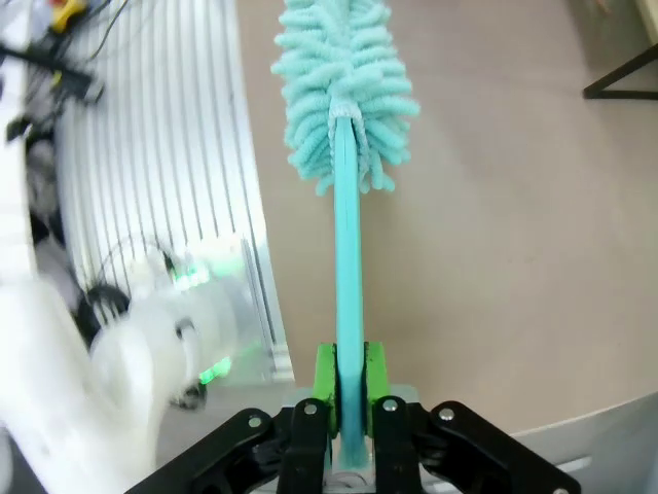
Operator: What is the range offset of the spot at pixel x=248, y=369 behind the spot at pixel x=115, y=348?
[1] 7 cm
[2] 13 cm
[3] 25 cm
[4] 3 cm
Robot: 3
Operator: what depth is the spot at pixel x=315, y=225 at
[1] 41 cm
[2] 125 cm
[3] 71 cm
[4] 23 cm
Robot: 1
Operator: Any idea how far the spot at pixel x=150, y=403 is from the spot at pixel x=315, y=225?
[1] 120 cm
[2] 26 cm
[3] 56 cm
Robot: 2
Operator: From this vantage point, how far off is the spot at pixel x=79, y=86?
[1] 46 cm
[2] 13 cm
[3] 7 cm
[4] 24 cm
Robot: 1
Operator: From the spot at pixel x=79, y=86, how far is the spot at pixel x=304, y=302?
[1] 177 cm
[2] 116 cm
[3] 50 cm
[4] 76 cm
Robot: 3
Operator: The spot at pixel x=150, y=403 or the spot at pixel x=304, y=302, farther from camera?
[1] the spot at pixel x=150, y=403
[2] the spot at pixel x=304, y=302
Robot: 2
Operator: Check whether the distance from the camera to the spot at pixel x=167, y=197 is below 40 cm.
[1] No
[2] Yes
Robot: 1
